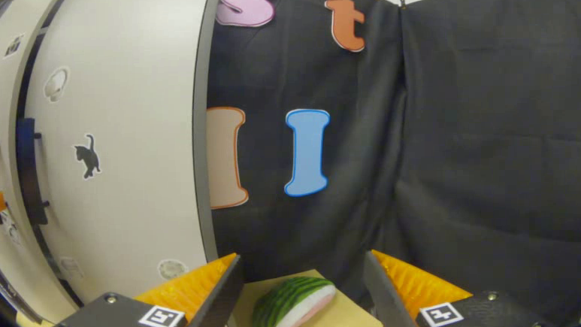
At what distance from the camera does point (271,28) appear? Roughly 65.8 centimetres from the viewpoint.
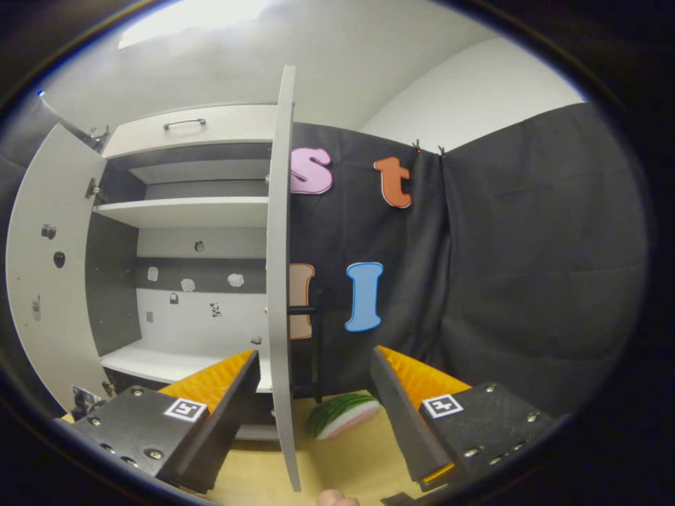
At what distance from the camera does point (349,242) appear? Roughly 85.3 centimetres from the viewpoint.
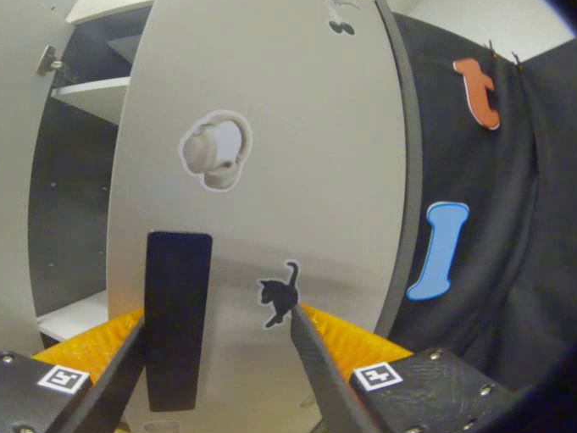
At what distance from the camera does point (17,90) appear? Roughly 18.5 centimetres from the viewpoint.
